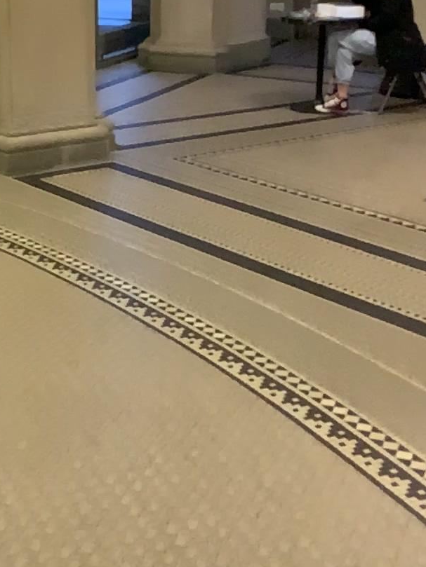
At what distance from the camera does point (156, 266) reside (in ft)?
15.6

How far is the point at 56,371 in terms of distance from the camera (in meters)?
3.73

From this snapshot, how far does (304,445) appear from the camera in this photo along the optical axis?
3295mm

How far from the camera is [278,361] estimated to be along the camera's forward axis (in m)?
3.87

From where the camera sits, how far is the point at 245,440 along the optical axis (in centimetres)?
331

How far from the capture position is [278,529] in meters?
2.87
